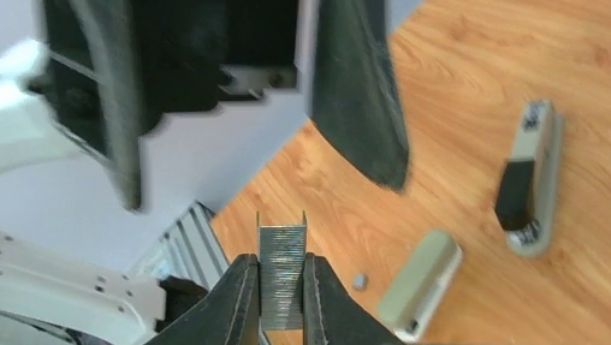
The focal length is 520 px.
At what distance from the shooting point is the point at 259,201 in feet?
2.438

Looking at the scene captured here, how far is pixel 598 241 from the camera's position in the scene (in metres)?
0.439

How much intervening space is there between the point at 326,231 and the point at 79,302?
302mm

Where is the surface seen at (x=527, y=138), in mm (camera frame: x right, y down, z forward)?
(201, -30, 480)

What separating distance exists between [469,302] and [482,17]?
0.375 m

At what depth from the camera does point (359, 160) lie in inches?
6.39

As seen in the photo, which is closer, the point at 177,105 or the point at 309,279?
the point at 309,279

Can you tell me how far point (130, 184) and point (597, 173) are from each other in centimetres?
46.6

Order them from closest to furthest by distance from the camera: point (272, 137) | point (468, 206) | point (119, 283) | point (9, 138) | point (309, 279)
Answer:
point (309, 279), point (9, 138), point (119, 283), point (468, 206), point (272, 137)

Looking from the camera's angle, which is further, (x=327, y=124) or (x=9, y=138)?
(x=9, y=138)

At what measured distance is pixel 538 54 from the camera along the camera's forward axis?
0.585 metres

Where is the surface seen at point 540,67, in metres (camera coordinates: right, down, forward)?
(0.251, -0.111, 0.573)

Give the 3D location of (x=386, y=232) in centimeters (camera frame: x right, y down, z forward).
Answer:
(8.9, 6.7, 57.5)

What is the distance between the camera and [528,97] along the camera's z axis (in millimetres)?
562

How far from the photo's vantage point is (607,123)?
0.493 meters

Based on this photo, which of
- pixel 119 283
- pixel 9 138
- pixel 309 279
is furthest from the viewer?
pixel 119 283

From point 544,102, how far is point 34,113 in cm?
43.9

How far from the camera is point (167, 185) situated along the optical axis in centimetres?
80.0

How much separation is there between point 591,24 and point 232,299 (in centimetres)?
58.8

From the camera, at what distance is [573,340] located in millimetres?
409

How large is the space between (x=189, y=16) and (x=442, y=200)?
16.94 inches

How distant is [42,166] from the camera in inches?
27.58

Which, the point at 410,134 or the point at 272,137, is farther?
the point at 272,137
